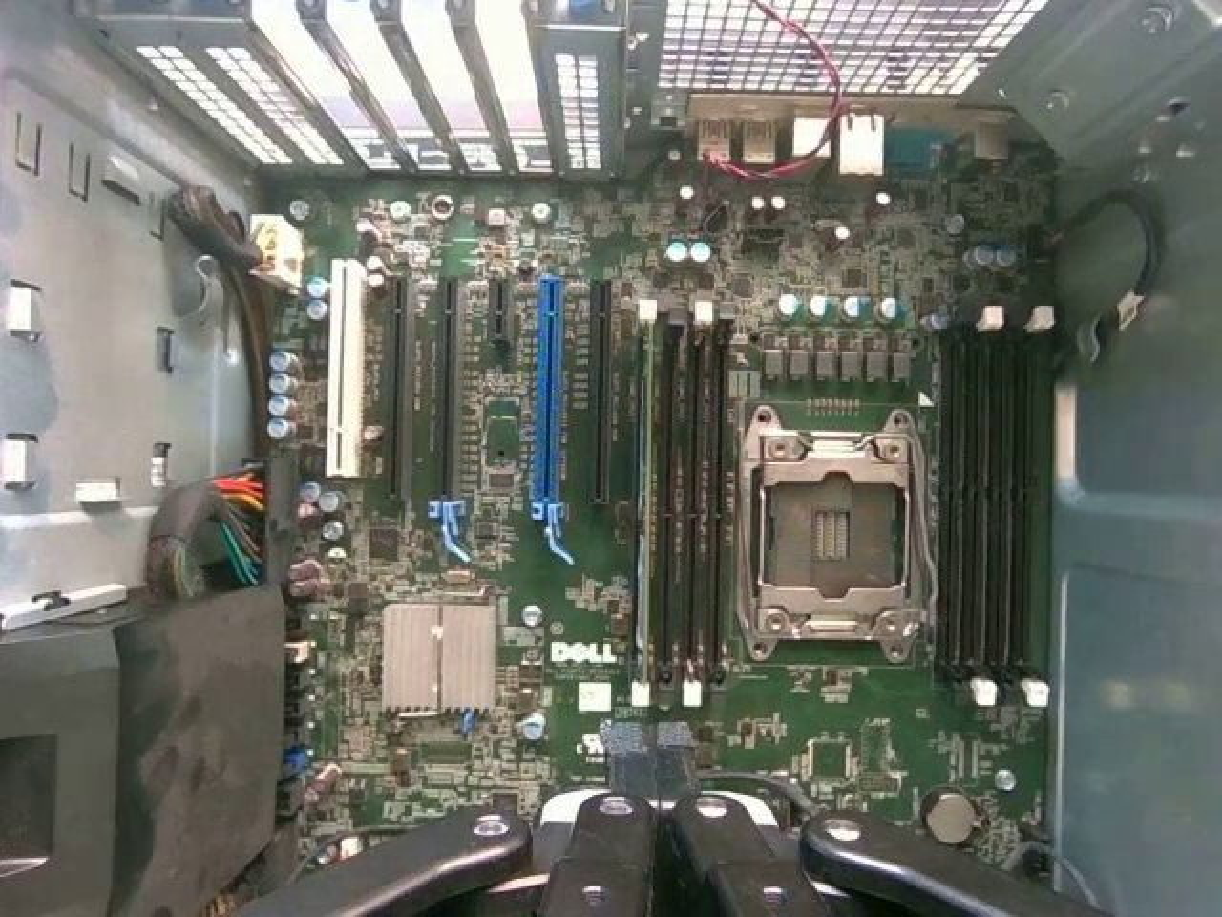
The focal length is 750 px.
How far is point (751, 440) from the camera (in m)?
0.308
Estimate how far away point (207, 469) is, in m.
0.276
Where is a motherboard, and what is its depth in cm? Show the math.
Pixel: (617, 438)
Edge pixels: (302, 492), (944, 499)
Size in the image = sqrt((944 - 302)^2 + (499 - 492)^2) = 642 px
Actual size ≈ 26.1 cm
Distance from the camera = focal length * actual size / size in the image = 750 * 26.1 / 642 = 30.5 cm
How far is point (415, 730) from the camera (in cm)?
30.7
